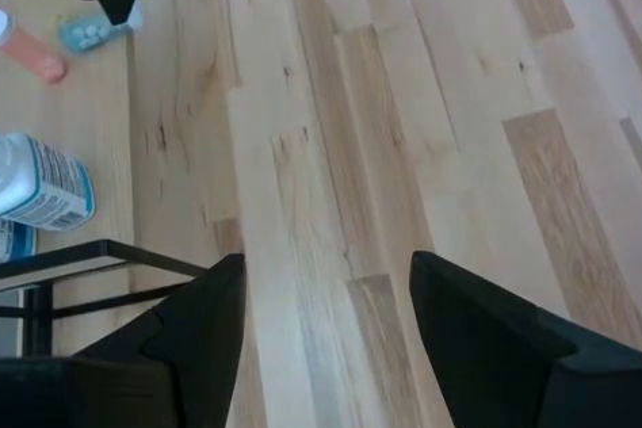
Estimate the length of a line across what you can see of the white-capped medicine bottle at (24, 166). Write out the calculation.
Physical size ~ 5.3 cm
Edges: (5, 218), (35, 138)
Size in the image = sqrt((35 - 5)**2 + (218 - 138)**2) = 85 px
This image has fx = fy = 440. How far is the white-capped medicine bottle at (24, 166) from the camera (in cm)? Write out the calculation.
Distance from the camera = focal length * physical size / size in the image = 440 * 5.3 / 85 = 27.4 cm
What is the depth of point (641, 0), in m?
0.402
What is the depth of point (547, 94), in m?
0.400
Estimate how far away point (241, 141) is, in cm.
47.1
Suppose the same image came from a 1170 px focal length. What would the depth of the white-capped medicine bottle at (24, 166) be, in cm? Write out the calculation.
Distance from the camera = focal length * physical size / size in the image = 1170 * 5.3 / 85 = 73.0 cm
